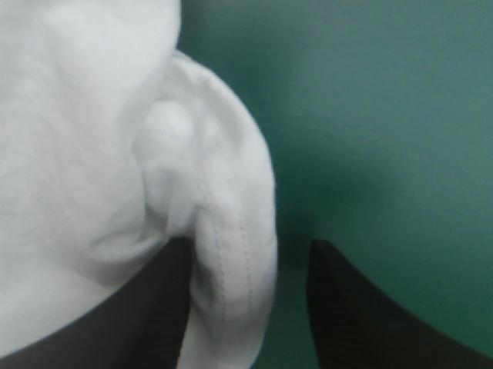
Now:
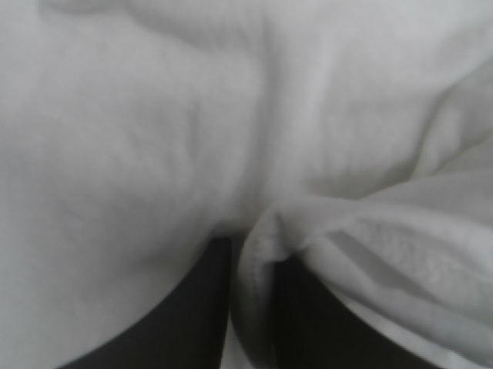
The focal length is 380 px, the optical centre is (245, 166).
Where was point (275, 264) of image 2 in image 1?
on the gripper
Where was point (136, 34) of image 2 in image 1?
out of view
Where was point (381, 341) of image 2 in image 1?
on the gripper
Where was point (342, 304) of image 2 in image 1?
on the gripper
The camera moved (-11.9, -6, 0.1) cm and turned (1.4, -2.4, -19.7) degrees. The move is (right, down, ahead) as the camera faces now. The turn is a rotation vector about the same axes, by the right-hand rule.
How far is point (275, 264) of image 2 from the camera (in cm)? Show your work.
In image 1: it moves with the camera, so can't triangulate
Depth by eye ≈ 10.5 cm
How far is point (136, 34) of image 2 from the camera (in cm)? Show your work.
In image 1: out of view, so can't triangulate
Depth by eye ≈ 11.3 cm
